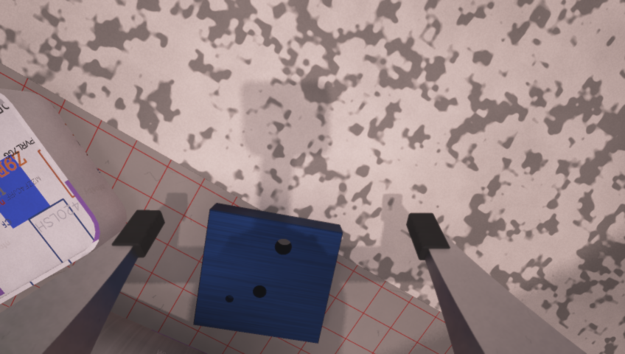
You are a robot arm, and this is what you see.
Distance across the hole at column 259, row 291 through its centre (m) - 0.007 m
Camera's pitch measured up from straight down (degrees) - 10°
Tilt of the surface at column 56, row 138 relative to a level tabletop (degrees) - 90°
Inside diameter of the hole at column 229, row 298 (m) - 0.004 m
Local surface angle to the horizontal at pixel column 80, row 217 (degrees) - 0°
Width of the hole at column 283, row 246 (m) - 0.008 m
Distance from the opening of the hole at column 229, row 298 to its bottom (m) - 0.003 m
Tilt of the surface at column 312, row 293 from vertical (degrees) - 90°
